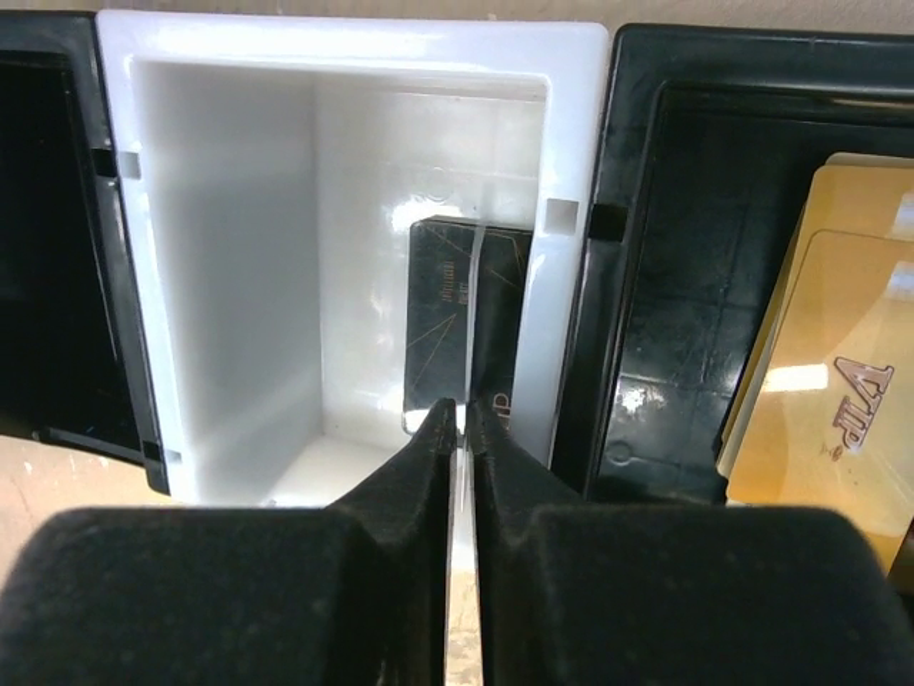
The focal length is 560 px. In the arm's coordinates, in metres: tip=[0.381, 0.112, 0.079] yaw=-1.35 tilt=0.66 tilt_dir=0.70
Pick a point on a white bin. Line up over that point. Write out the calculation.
White bin: at (287, 143)
Going straight down, the gripper lands at: (515, 348)
Gap right in the image ~ -0.078 m
Gap up in the image ~ 0.070 m
Image right, in the arm's axes = (cos(yaw), sin(yaw)) = (cos(-1.35), sin(-1.35)) = (0.219, -0.976)
Image up, in the arm's axes = (-sin(yaw), cos(yaw)) = (0.976, 0.219)
Move = gap right * image right + gap up * image up = -0.078 * (0.219, -0.976) + 0.070 * (0.976, 0.219) = (0.051, 0.091) m
New position = tip + move = (0.381, 0.112) + (0.051, 0.091) = (0.432, 0.203) m
Distance to move = sqrt(0.051**2 + 0.091**2) = 0.104 m
Lined up to begin with (within 0.02 m)? 0.104 >= 0.02, so no
